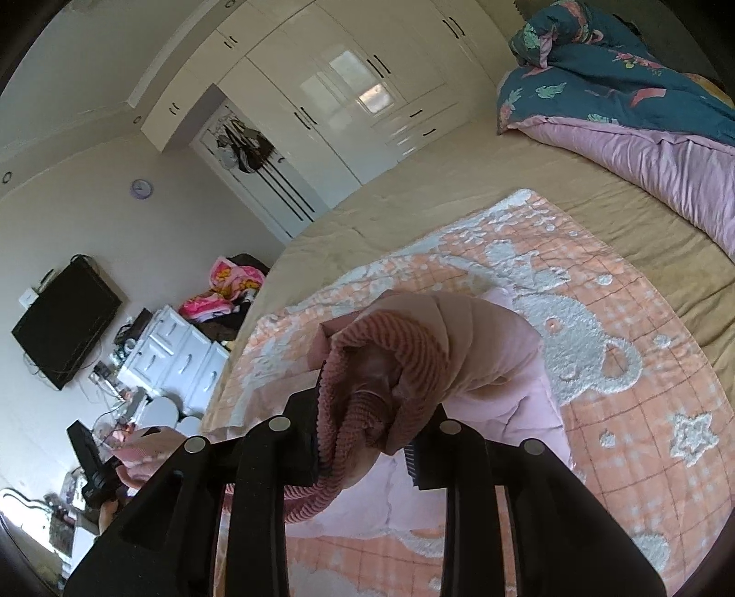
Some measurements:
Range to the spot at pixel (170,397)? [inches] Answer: About 49.0 in.
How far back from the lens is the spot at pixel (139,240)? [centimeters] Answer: About 170.7 cm.
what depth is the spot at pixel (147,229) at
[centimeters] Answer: About 180.5 cm.
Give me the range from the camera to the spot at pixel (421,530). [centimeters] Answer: About 21.9 cm.
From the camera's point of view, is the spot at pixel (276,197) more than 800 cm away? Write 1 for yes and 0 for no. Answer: 0
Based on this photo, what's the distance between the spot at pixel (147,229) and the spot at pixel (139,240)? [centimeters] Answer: About 15.2 cm.
